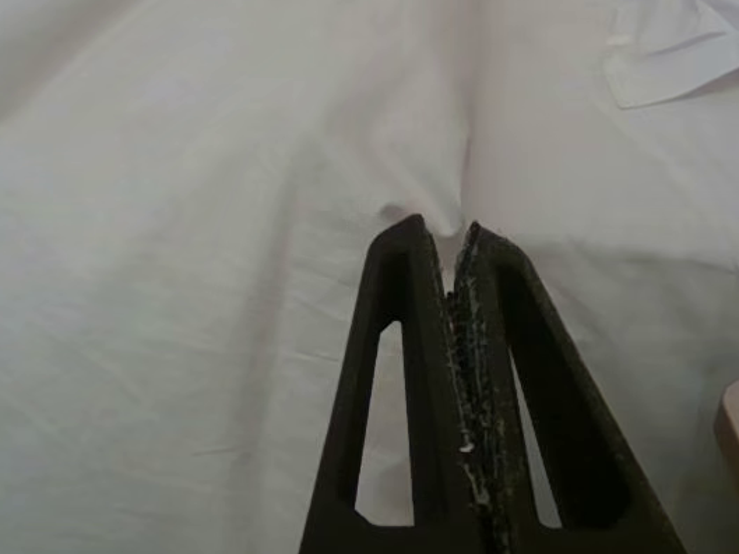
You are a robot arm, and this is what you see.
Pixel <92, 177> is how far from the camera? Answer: 36.8 cm
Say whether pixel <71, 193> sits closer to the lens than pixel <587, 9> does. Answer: yes
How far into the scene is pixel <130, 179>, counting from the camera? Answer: 36.7 cm
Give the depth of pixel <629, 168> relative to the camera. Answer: 44.5 cm
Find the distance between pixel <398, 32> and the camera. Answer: 40.2 cm
